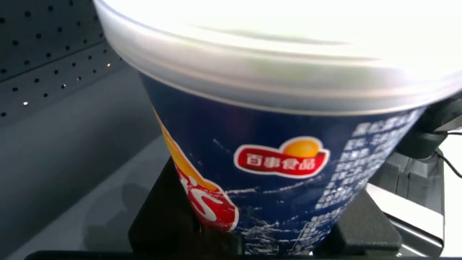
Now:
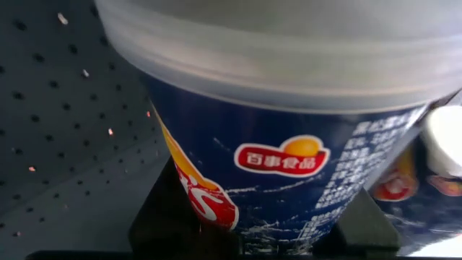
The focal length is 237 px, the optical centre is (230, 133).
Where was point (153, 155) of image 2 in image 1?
[73, 79]
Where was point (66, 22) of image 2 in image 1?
out of view
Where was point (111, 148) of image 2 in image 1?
[21, 62]
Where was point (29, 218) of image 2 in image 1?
out of view
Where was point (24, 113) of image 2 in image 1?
out of view
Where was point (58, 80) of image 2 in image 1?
out of view
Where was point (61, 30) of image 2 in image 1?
out of view
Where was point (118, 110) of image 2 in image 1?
[20, 17]
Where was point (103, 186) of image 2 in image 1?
[21, 107]
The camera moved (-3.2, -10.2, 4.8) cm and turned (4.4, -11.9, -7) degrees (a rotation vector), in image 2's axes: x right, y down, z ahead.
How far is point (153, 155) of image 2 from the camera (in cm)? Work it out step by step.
Same point in image 1: (73, 79)
Lens distortion: small
Without the rotation = (73, 79) rotated by (-4.4, 11.9, 7) degrees = (143, 89)
Parallax in y = 89 - 155 = -66 px
Pixels from centre = 89 - 133 = -44 px
Depth = (focal length * move down - pixels from centre * move ahead) / parallax = (237 * (-10.2) - (-44) * 4.8) / (-66) = (-2417.4 - (-211.2)) / (-66) = -2206.2 / (-66) = 33.4 cm
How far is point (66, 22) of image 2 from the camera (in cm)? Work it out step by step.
Same point in image 1: out of view, so can't triangulate
Depth by eye ≈ 17.9 cm
